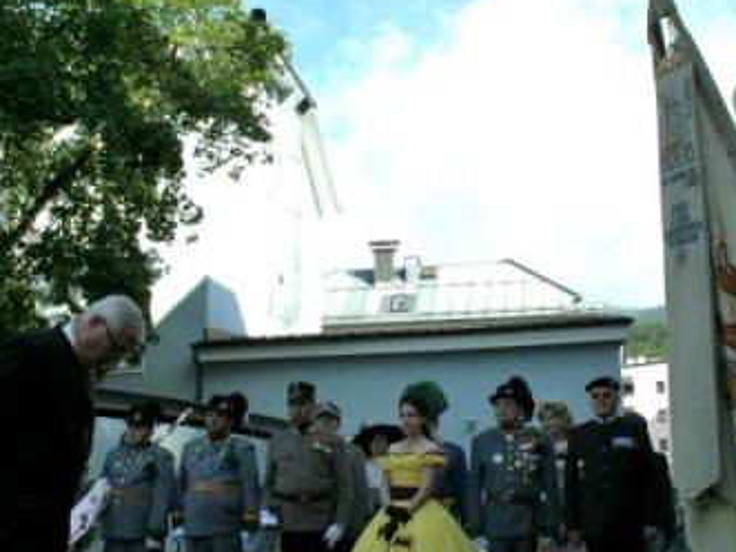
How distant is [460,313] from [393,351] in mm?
18610

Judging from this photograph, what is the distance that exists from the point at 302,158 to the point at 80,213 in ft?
65.2

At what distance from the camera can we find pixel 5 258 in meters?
19.8

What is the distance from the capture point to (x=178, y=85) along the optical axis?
21.1 m

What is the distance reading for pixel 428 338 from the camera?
2913 centimetres

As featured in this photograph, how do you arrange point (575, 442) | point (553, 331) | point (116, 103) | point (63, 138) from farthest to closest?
1. point (553, 331)
2. point (63, 138)
3. point (116, 103)
4. point (575, 442)

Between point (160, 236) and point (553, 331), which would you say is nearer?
point (160, 236)

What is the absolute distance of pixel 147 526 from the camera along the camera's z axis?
33.9ft

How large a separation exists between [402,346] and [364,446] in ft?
52.6

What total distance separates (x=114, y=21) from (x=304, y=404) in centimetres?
996

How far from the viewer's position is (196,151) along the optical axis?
21.9 m

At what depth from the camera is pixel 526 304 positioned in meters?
46.2

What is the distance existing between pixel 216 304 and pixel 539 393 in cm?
950

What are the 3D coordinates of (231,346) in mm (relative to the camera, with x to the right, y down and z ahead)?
(-3280, 1707, 30938)

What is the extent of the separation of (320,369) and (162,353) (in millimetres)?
3867

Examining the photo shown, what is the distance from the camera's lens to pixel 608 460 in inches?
382

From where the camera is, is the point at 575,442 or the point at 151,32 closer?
the point at 575,442

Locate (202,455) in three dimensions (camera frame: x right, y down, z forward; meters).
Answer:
(-1.34, 1.45, 10.38)

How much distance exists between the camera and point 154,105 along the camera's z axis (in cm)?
2103

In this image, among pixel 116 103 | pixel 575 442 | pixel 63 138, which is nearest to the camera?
pixel 575 442

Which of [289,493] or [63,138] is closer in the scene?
[289,493]

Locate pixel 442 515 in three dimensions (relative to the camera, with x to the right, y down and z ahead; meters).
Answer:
(0.55, 1.77, 9.50)

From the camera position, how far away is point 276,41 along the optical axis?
2280 cm
